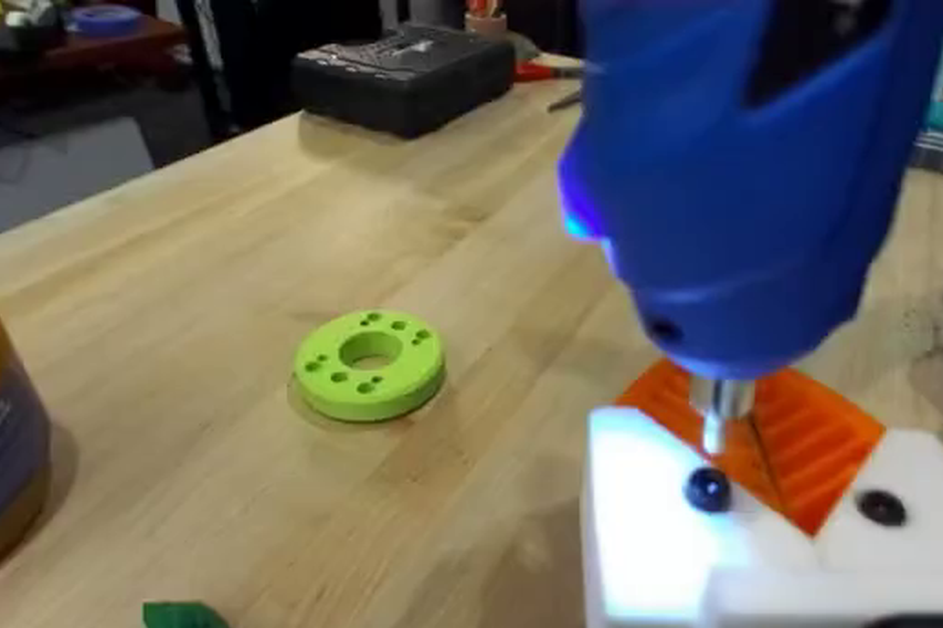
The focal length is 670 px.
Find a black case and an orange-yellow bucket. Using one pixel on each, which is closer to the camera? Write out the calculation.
Black case: at (404, 79), depth ≈ 69.9 cm
Orange-yellow bucket: at (8, 448), depth ≈ 29.1 cm
Depths: 29.1 < 69.9
Closer: orange-yellow bucket
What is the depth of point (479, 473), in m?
0.362
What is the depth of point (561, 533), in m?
0.334
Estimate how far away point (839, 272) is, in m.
0.115
